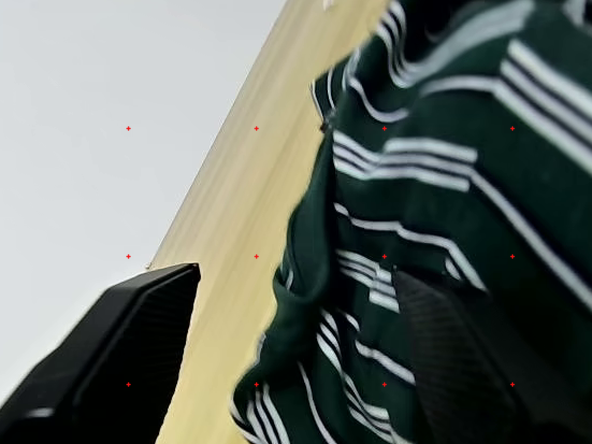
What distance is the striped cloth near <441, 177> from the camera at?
0.100m or so.
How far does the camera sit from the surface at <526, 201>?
It's 0.085m away.
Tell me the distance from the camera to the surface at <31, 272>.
It's roughly 0.609m from the lens.
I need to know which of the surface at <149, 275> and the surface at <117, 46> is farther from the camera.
The farther one is the surface at <117, 46>.
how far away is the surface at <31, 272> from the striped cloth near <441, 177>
I'd say 0.763m.
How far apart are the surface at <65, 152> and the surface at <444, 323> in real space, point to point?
I get 0.749m.
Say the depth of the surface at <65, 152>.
About 0.624m.
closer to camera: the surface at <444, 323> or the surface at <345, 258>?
It looks like the surface at <444, 323> is nearer.
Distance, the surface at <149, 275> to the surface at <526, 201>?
I'd say 0.097m.
